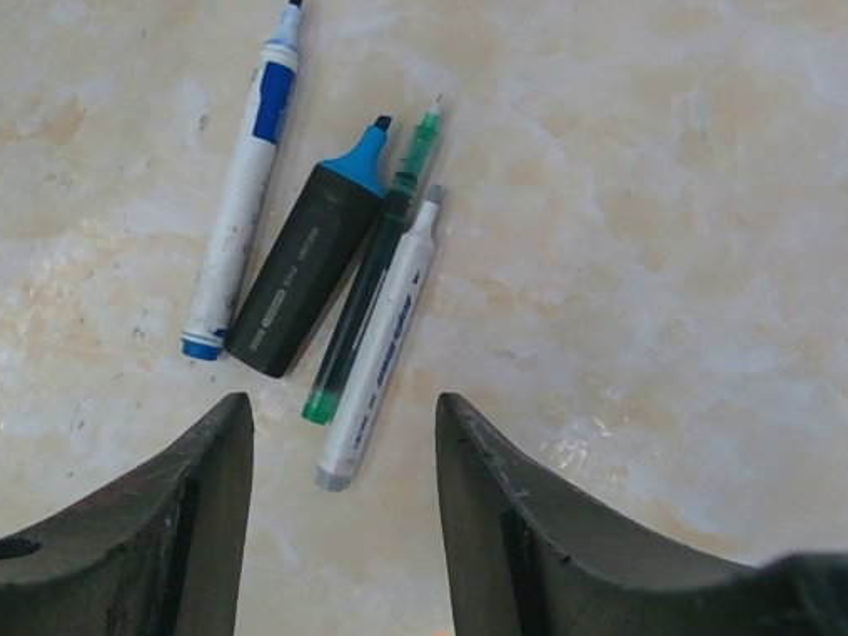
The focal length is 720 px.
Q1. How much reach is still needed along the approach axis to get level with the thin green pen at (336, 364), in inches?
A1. 2.7

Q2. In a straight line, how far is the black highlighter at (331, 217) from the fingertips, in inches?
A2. 4.4

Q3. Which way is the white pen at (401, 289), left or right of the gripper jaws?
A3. right

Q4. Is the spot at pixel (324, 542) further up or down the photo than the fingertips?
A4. down

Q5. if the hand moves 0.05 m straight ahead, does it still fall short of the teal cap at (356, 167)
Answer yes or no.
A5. yes

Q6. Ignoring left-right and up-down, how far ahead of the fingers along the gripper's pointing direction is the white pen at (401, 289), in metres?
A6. 0.085

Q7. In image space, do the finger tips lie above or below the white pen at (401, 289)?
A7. below

